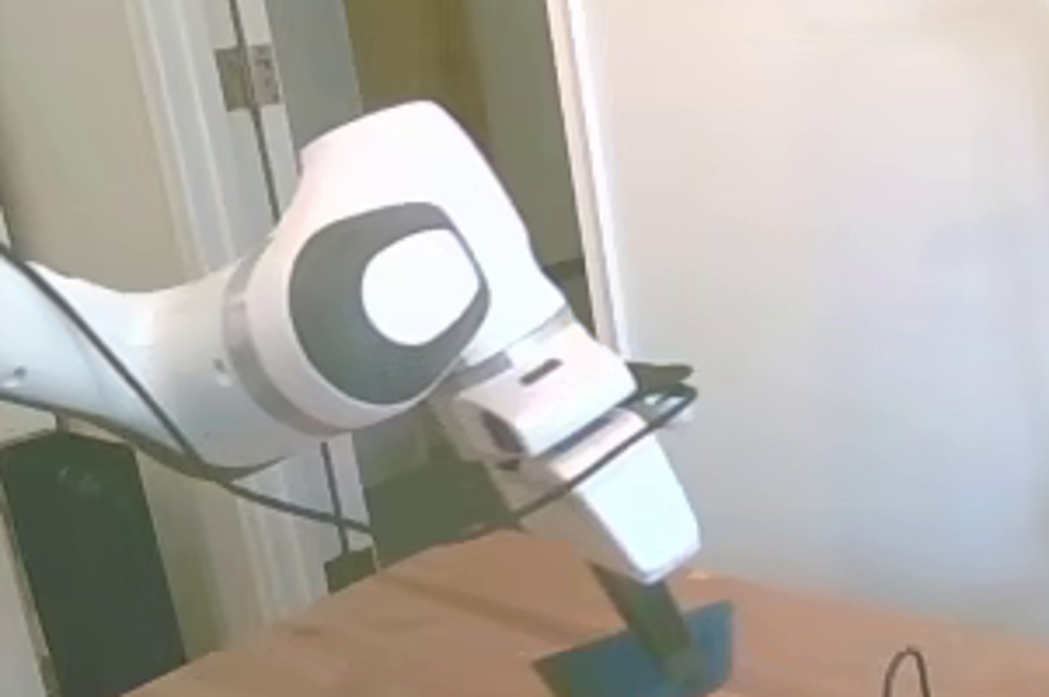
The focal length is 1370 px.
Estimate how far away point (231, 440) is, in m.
0.64
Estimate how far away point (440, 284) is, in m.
0.61
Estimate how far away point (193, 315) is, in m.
0.63
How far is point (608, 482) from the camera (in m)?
0.64
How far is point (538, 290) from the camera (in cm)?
68.7
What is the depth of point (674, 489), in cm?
64.7
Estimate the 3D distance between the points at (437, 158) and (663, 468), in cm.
18.4
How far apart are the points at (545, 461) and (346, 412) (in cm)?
9.9
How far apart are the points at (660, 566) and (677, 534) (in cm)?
1.7
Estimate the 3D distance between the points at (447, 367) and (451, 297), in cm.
3.2
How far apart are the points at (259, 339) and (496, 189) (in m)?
0.15
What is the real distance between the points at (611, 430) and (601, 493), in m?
0.03
